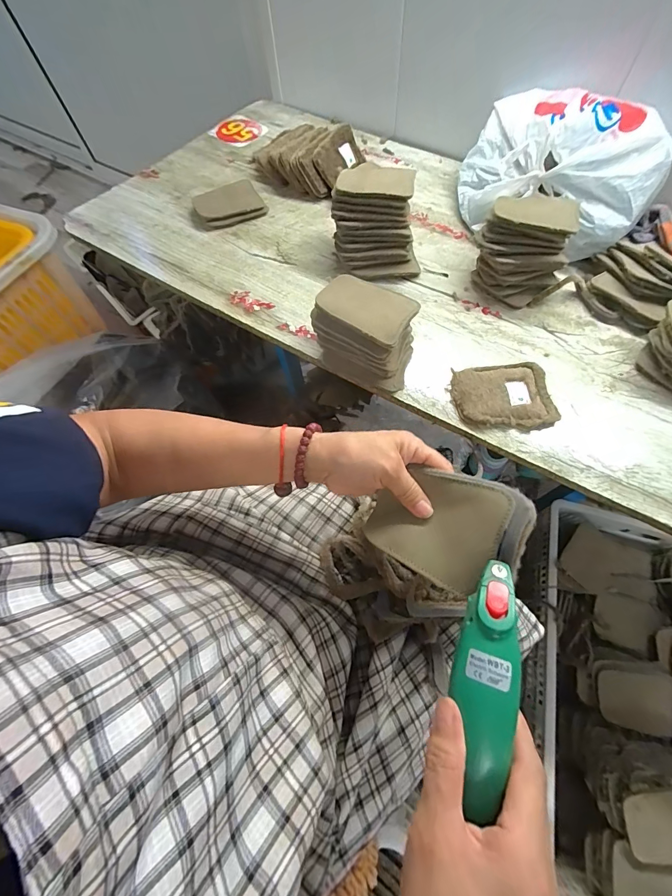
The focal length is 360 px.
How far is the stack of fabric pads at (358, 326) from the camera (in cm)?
47.1
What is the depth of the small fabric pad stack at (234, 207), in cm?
65.6
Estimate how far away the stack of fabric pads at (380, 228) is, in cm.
55.0
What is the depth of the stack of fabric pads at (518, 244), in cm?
54.1
